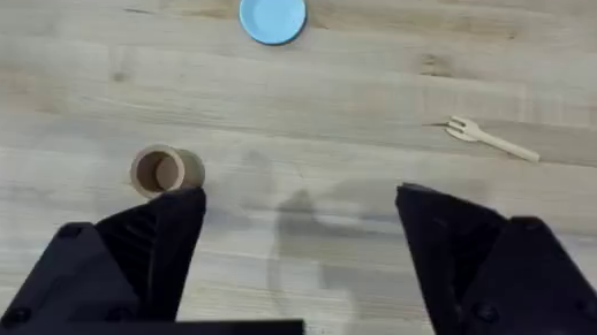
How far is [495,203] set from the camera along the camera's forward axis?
0.498 m

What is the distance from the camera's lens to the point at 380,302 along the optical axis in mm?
490

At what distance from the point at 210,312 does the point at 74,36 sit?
372mm

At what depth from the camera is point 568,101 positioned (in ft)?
1.658

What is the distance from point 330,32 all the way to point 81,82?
30.7 cm

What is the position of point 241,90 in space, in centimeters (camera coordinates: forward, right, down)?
(50.7, -6.9, -9.3)

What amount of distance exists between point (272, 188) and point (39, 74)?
1.034 feet

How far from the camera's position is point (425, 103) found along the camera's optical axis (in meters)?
0.505

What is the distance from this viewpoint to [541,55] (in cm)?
50.9

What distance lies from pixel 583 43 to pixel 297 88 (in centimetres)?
35.0

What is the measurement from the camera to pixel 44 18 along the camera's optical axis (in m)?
0.514

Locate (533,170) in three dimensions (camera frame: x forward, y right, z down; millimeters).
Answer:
(500, 278, 4)

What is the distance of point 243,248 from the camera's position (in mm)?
495

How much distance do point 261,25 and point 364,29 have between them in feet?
0.412

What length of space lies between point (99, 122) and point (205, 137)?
0.424 ft

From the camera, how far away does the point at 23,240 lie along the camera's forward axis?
0.497 meters

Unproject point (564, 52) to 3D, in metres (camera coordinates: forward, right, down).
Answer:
(0.510, 0.321, -0.140)

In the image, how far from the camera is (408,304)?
490 mm
